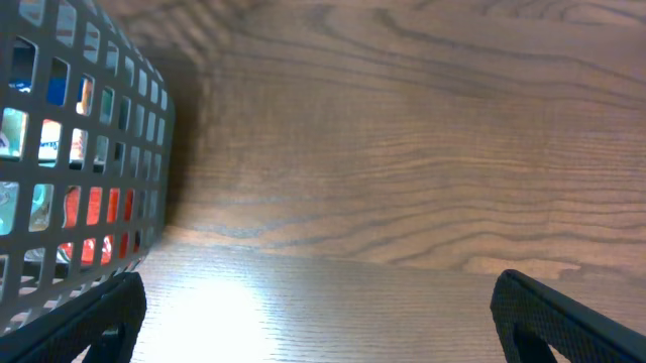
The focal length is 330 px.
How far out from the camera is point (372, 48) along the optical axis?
372 millimetres

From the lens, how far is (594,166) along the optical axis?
0.353 meters

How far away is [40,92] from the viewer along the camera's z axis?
168 mm

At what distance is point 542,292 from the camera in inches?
2.98

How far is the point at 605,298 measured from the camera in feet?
1.124

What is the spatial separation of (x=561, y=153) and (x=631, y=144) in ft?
0.245

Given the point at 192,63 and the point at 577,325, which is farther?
the point at 192,63

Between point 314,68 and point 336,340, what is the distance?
302mm

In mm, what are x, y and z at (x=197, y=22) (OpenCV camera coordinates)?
(-144, -186, 383)

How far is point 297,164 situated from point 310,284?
0.132 metres

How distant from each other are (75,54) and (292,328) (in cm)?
30.7

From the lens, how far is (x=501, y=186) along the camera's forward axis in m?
0.355

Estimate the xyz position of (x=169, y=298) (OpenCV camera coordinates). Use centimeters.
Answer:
(-16.7, 13.2, 36.1)

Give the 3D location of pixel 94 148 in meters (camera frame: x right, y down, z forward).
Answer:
(-0.150, -0.021, 0.216)

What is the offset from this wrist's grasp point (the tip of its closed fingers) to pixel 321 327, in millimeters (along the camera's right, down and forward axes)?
(2, 124, 257)

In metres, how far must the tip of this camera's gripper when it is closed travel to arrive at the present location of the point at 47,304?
0.192

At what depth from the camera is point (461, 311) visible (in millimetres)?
348

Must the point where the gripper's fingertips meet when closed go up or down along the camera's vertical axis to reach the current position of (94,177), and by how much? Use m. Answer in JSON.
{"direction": "up", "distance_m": 0.036}

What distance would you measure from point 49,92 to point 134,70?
0.278 feet

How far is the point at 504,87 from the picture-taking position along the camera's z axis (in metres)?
0.363

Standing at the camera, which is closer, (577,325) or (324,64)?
(577,325)

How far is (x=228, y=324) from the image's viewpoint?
0.356 metres

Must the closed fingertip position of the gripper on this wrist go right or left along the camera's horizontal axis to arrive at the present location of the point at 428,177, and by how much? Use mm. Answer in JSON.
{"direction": "right", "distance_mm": 119}

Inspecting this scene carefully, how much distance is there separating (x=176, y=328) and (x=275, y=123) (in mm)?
252

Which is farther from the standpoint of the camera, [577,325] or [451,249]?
[451,249]
